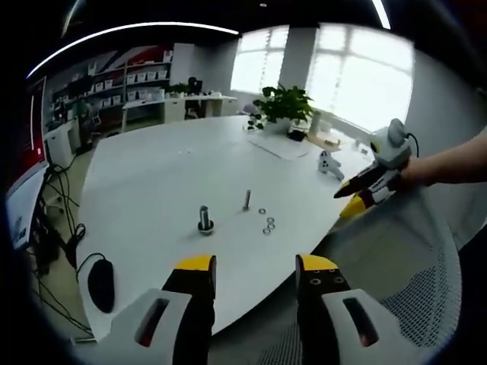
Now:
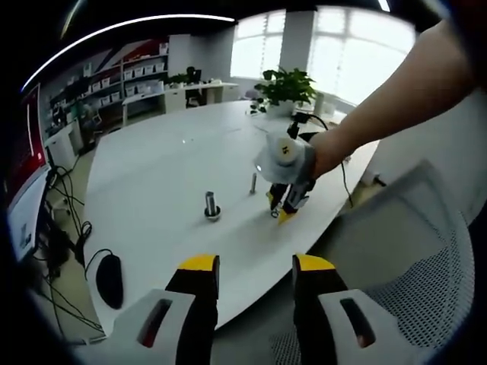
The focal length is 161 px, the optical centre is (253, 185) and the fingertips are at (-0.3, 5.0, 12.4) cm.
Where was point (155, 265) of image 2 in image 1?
[147, 272]
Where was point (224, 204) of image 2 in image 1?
[217, 218]
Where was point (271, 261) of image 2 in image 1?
[263, 274]
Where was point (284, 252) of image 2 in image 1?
[277, 265]
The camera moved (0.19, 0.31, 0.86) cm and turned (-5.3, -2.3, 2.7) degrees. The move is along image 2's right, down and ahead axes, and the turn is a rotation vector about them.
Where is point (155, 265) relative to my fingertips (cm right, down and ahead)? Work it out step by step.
Same point in image 1: (147, 272)
Lens distortion: too large to triangulate
Depth by eye ≈ 23.5 cm
Right of the camera ≈ -18.5 cm
Down from the camera ≈ 15.1 cm
Offset = (right, down, depth) - fingertips = (-18.5, 15.1, 23.5) - (-0.3, 5.0, 12.4) = (-18.2, 10.1, 11.1) cm
Would closing now pinch that exact spot? no
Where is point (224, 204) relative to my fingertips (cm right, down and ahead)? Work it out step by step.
Same point in image 1: (217, 218)
Lens distortion: small
Without the rotation = (217, 218) rotated by (5.3, 2.3, -2.7) degrees = (225, 204)
Shift in x = 225 - 224 = 1 px, too small to triangulate
Depth by eye ≈ 37.5 cm
Right of the camera ≈ -6.9 cm
Down from the camera ≈ 4.5 cm
Offset = (right, down, depth) - fingertips = (-6.9, 4.5, 37.5) - (-0.3, 5.0, 12.4) = (-6.6, -0.5, 25.1) cm
Would closing now pinch that exact spot? no
